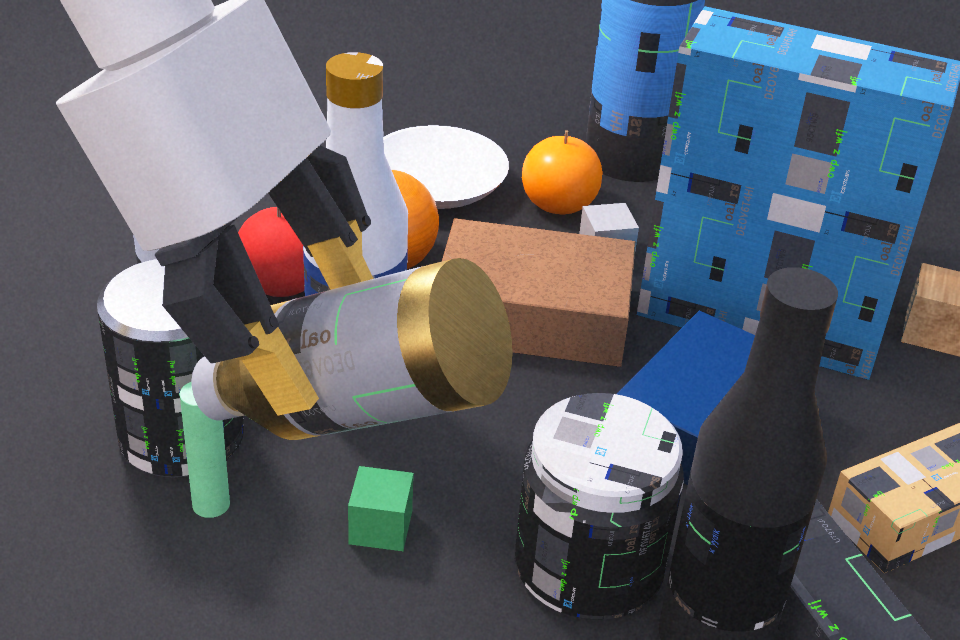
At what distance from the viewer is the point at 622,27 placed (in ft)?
3.25

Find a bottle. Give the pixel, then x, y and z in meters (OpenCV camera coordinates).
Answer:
[754,476], at (0.124, 0.070, 0.605)

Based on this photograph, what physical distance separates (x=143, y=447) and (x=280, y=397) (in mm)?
257

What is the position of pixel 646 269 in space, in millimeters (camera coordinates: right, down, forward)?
(112, -34, 903)

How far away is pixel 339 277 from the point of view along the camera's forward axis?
0.59 meters

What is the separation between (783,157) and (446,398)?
0.38m

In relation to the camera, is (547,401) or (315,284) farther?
(547,401)

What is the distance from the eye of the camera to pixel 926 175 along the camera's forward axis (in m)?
0.79

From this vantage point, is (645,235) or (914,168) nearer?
(914,168)

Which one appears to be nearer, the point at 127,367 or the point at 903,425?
the point at 127,367

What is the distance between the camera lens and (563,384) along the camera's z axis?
86.8 centimetres

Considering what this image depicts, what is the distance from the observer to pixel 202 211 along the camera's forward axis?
494mm

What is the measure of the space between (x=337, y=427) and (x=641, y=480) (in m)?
0.18

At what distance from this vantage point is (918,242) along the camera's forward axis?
1018 mm

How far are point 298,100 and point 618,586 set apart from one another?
31.1 cm

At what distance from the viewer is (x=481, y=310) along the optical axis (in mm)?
545

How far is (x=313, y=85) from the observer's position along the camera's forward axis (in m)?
1.16

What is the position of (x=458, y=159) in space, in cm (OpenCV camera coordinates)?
(-1.7, -12.7, 106.3)
